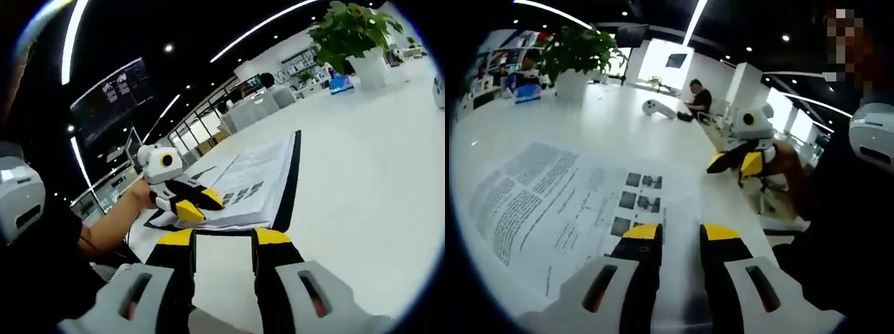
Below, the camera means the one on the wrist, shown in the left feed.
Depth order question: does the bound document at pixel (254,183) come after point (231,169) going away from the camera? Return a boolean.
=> False
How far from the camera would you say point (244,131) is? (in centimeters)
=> 111 centimeters.
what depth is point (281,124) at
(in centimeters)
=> 55 centimeters.
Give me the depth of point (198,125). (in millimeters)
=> 5546 millimeters.
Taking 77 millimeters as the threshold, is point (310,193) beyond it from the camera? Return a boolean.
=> True
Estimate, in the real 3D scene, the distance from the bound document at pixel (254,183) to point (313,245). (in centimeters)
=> 15 centimeters.
